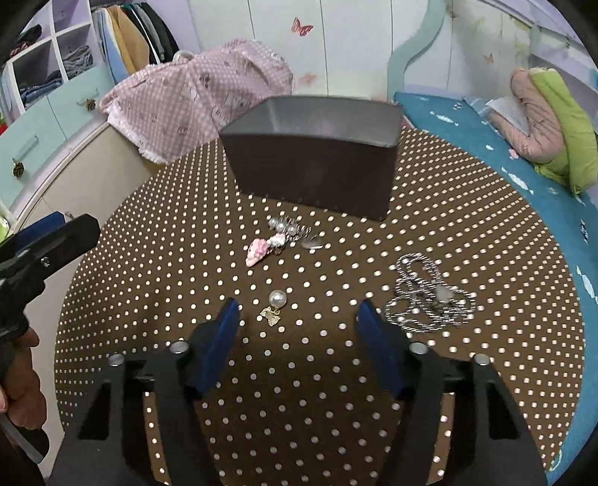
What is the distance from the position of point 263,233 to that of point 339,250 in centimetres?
6.3

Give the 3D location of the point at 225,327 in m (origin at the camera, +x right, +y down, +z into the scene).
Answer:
(-0.031, 0.036, 0.092)

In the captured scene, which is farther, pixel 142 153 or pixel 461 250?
pixel 142 153

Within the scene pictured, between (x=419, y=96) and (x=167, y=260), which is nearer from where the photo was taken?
(x=167, y=260)

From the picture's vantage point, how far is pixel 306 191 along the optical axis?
0.610 feet

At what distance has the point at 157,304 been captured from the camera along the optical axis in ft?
0.516

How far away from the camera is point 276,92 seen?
952mm

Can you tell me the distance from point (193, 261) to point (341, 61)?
142.6 centimetres

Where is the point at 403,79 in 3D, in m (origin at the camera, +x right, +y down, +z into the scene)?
(0.633, -0.989, 1.044)

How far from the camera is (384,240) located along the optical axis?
167 millimetres

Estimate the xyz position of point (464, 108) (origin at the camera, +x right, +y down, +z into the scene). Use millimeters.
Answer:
(1011, -824, 973)

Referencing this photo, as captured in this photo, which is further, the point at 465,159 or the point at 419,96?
the point at 419,96

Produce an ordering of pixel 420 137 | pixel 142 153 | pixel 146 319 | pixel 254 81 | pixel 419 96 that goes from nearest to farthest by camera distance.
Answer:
pixel 146 319, pixel 420 137, pixel 142 153, pixel 254 81, pixel 419 96

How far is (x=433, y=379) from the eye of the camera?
0.054 m

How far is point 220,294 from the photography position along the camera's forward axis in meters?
0.157

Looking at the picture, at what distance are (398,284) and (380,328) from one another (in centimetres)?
6.7

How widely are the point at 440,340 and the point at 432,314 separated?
0.060 feet

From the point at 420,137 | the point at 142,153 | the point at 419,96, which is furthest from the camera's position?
the point at 419,96

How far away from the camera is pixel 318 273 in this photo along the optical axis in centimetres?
15.8

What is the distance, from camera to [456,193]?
0.618 ft

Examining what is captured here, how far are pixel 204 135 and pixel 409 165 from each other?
2.301 feet

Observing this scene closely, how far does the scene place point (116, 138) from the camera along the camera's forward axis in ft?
2.207

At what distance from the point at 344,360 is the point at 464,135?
1.137 meters
